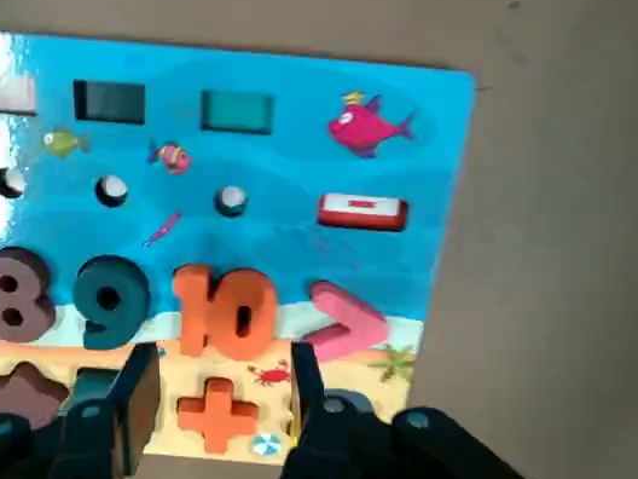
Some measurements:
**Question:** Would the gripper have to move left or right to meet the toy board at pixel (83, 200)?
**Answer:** Left.

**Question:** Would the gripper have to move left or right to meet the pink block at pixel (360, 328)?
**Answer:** Right.

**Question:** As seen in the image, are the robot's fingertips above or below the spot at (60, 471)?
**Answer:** Above.

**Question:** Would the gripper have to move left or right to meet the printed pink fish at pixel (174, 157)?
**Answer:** Left.

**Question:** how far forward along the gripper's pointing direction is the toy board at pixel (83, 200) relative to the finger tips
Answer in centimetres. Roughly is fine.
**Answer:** 4 cm.

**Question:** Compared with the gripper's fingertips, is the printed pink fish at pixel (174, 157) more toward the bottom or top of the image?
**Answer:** Top.

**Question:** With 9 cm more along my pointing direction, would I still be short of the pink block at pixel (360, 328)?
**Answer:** No.

